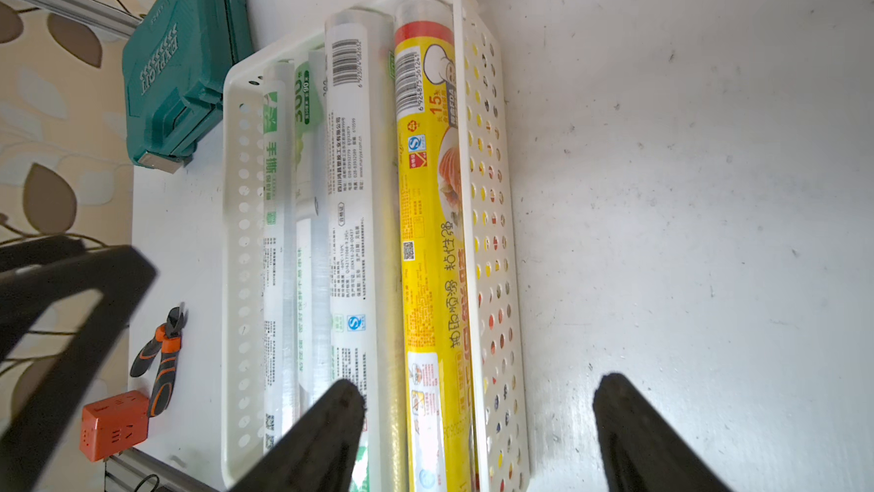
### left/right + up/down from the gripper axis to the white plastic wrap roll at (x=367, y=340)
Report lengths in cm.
left by 6.3 centimeters / down by 6.9 centimeters

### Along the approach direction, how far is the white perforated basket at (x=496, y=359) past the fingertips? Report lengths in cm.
7.8 centimeters

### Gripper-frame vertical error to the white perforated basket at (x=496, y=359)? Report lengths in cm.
down by 7.3 centimeters

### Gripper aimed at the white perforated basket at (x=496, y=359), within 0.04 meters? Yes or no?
no

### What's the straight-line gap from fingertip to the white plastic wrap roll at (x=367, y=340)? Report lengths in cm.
12.6 centimeters

